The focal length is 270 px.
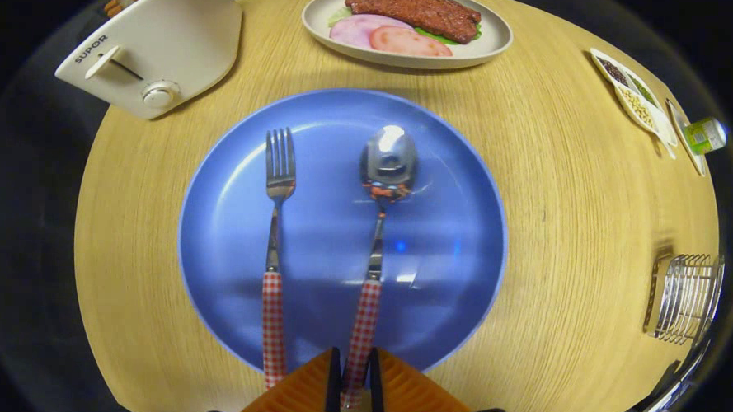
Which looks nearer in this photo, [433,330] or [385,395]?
[385,395]

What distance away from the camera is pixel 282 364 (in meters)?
0.125

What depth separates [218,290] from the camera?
0.162m

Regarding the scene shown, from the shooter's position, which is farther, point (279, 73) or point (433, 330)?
point (279, 73)

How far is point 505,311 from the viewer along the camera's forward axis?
0.164m

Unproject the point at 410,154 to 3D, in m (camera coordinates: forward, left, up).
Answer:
(0.169, -0.028, 0.038)

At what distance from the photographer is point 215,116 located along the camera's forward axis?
206 millimetres

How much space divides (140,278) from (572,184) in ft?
1.333

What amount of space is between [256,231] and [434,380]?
0.183m

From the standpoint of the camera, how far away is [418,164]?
17.4 cm

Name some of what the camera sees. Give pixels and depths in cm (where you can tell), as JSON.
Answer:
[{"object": "fork", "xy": [273, 250], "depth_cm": 16.5}, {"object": "green bottle", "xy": [706, 135]}, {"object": "wire cutlery holder", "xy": [684, 298]}, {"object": "blue plate", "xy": [456, 267], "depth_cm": 16.0}, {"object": "white toaster", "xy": [159, 44]}, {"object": "spoon", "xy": [383, 198], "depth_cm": 17.2}]

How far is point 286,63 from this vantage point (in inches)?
8.34

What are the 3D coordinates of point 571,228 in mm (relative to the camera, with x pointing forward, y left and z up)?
(171, -165, -13)

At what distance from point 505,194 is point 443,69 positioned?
133mm

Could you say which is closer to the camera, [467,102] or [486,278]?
[486,278]

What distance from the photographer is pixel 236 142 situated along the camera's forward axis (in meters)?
0.171

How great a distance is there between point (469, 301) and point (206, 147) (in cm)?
24.3

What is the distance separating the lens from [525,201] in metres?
0.178
